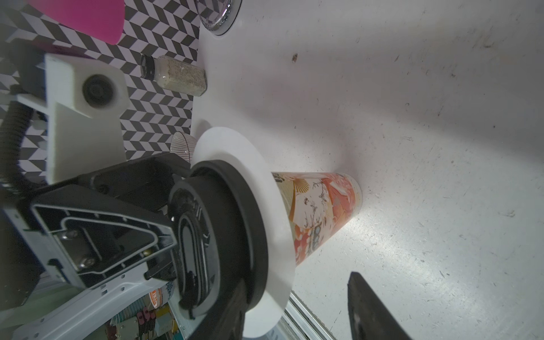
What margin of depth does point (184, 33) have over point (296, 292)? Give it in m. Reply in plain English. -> The additional distance from the camera to point (184, 33), beyond point (296, 292), is 0.131 metres.
